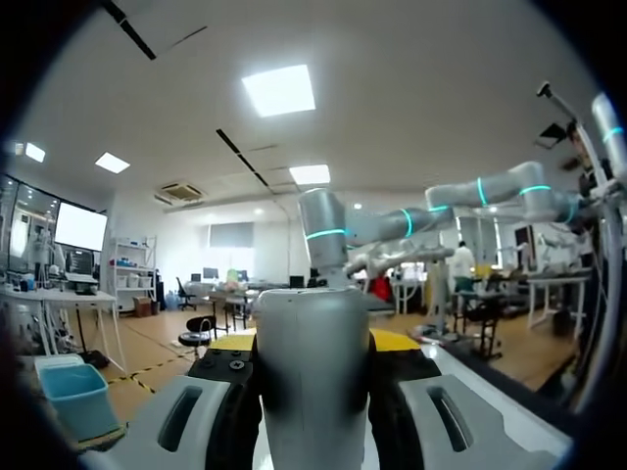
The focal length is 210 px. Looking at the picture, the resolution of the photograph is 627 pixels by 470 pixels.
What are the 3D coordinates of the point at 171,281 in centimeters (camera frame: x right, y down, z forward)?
(-365.8, 97.7, 417.6)

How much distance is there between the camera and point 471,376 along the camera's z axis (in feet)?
0.984

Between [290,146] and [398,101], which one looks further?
[290,146]

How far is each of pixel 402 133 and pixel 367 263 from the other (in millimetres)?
1753

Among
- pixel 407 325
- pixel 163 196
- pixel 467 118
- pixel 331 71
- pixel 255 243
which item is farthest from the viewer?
pixel 255 243

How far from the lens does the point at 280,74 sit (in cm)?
131.2

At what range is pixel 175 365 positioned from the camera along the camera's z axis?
1486 millimetres

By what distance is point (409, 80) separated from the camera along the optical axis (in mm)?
1347

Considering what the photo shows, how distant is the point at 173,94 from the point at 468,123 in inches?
129.14

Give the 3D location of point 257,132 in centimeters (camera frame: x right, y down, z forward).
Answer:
(-73.9, -132.1, 217.1)

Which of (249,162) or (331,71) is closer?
(331,71)

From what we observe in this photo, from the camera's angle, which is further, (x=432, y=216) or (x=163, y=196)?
(x=163, y=196)

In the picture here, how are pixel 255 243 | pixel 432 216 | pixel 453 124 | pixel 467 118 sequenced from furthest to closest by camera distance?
pixel 255 243
pixel 453 124
pixel 467 118
pixel 432 216

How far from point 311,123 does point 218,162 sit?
5.044 feet

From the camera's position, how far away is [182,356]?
68.18 inches

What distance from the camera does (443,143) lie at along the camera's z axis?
2.239 metres

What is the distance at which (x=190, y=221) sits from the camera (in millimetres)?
4894

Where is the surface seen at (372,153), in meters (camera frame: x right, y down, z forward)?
(0.774, -1.276, 2.707)

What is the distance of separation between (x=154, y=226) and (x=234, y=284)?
140.46 inches

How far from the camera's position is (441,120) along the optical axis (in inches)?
71.21

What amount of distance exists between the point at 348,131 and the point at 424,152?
1213mm

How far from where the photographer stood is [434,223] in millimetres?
669

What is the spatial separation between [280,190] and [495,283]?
399.3 cm
